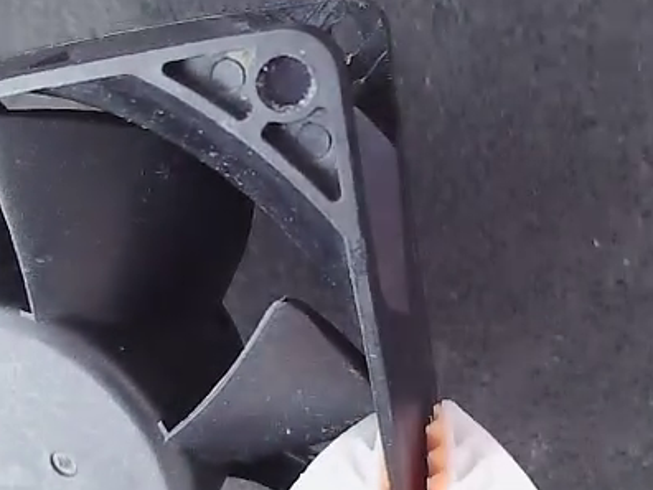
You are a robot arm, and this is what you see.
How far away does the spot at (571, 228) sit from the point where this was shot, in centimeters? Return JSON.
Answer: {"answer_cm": 16.5}
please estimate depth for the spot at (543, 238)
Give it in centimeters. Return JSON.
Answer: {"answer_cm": 16.7}
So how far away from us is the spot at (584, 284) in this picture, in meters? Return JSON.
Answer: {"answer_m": 0.168}
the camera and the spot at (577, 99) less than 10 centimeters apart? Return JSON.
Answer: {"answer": false}
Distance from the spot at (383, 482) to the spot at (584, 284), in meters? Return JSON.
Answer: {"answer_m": 0.065}
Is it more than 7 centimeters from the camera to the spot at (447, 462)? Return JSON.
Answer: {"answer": true}
